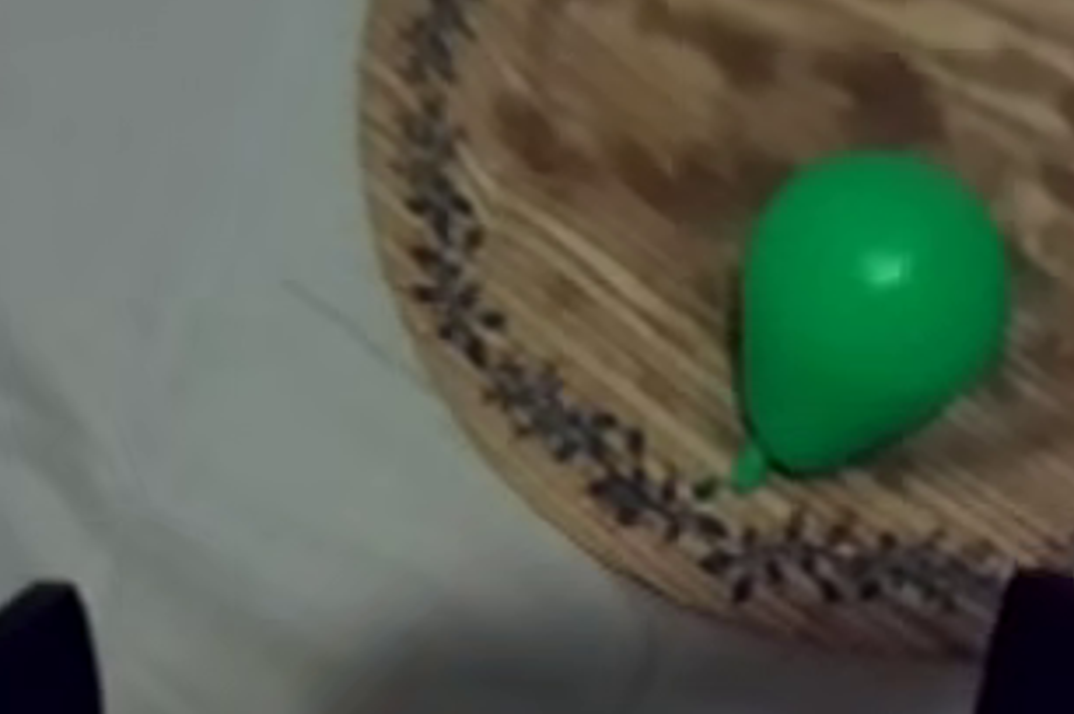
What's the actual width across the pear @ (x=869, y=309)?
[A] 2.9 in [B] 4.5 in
A
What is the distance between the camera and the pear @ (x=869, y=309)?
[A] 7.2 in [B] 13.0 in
B
